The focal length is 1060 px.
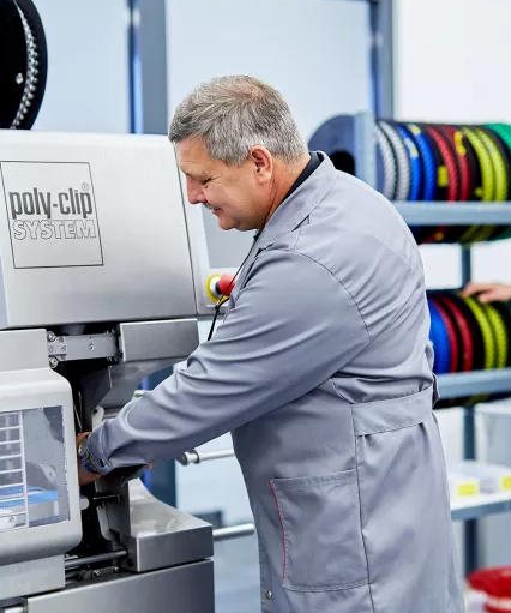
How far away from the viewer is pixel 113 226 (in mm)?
1735

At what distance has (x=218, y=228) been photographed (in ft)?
6.72

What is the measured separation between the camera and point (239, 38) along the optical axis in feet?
11.3

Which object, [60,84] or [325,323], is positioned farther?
[60,84]

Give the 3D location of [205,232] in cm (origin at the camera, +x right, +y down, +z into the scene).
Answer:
(-10, -14, 203)

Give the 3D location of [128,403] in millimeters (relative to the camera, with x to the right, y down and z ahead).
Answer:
(-204, 157, 1702)

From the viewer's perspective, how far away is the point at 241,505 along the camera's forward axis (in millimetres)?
3503

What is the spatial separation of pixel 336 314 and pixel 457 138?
1.57m

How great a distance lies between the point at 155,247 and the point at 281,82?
193 centimetres

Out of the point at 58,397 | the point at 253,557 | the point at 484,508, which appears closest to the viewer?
the point at 58,397

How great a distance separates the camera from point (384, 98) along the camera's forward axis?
147 inches

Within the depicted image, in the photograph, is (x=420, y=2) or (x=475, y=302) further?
(x=420, y=2)

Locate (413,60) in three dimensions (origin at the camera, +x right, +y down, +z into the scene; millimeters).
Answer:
(558, -870, 3758)

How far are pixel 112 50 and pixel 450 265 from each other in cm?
146

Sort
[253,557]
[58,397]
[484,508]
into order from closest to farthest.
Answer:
[58,397] < [484,508] < [253,557]

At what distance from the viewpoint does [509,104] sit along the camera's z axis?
3953mm

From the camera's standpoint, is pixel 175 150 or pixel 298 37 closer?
pixel 175 150

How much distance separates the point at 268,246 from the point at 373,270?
17cm

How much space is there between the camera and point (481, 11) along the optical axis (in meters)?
3.85

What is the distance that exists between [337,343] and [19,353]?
48cm

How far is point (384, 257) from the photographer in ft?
5.46

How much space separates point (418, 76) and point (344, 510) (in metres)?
2.45

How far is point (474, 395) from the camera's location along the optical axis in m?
3.09
